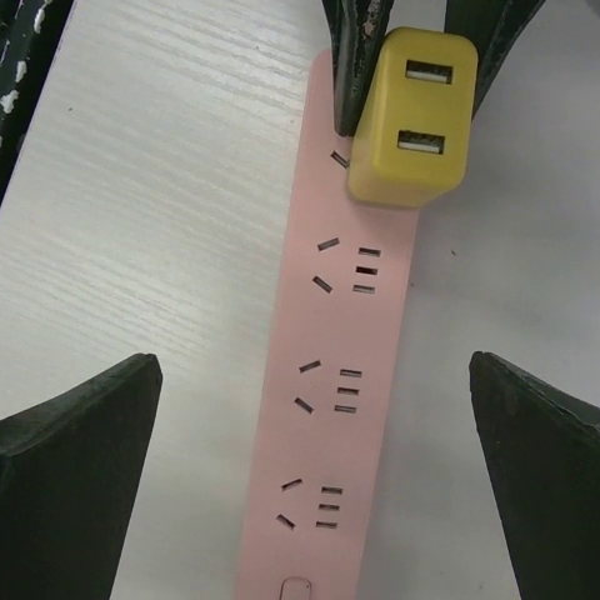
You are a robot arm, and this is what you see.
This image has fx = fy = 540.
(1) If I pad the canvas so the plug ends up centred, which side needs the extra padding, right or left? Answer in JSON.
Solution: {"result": "right"}
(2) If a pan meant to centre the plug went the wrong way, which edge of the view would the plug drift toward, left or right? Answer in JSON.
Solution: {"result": "right"}
